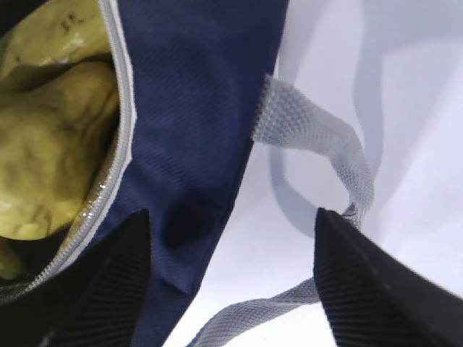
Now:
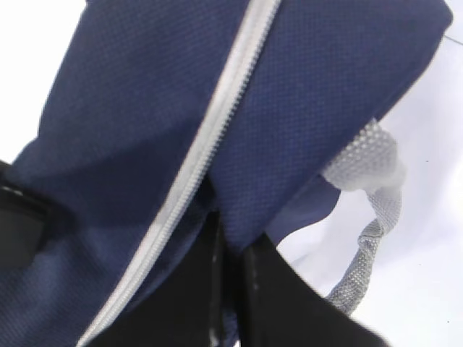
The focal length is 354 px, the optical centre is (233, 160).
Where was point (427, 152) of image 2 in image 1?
out of view
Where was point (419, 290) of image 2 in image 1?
out of view
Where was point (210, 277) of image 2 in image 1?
on the gripper
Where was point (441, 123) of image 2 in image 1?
out of view
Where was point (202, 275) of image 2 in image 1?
on the gripper
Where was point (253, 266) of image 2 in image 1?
on the gripper
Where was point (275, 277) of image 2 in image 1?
on the gripper
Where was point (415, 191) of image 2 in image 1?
out of view
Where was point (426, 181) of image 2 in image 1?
out of view
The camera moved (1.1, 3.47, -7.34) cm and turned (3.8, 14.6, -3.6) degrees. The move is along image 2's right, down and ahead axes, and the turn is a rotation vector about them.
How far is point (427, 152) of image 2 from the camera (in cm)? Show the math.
Same point in image 1: out of view, so can't triangulate
Depth by eye ≈ 32.0 cm
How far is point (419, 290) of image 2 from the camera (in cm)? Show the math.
Same point in image 1: out of view, so can't triangulate
Depth by eye ≈ 31.1 cm
